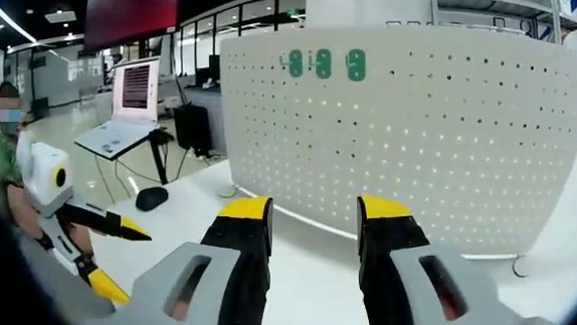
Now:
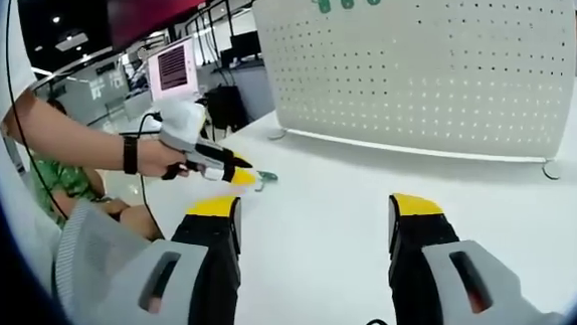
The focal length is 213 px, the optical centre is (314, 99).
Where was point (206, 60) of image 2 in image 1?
[183, 72]
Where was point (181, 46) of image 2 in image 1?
[147, 66]
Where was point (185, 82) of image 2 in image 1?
[145, 105]
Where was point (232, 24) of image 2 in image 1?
[215, 41]
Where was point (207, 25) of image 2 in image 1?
[191, 36]
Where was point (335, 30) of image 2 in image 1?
[303, 100]
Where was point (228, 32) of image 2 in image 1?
[209, 49]
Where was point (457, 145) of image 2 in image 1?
hidden
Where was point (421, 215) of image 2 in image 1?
on the gripper
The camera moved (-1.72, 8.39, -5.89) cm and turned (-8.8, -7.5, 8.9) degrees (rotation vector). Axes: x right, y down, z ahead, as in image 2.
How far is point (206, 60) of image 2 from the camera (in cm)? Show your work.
Match in image 1: (183, 72)
Lens distortion: too large to triangulate
Estimated depth ≈ 547.8 cm
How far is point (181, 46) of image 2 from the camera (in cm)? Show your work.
Match in image 1: (147, 66)
Lens distortion: too large to triangulate
Estimated depth ≈ 70.9 cm
